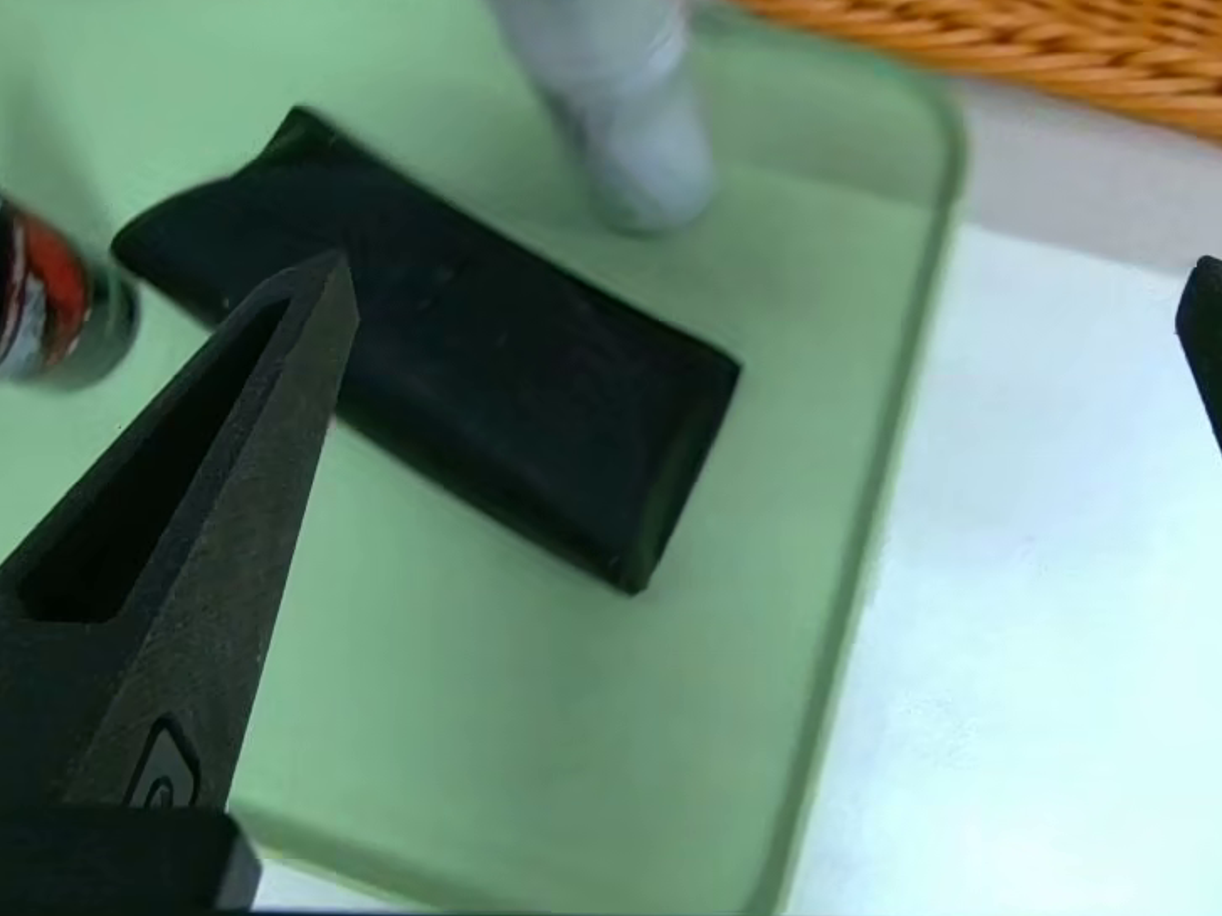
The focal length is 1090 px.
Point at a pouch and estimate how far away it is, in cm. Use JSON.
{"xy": [458, 353], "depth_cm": 29.3}
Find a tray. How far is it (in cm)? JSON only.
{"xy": [525, 721], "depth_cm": 30.6}
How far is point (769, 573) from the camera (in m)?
0.307
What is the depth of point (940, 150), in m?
0.325
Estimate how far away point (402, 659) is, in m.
0.313
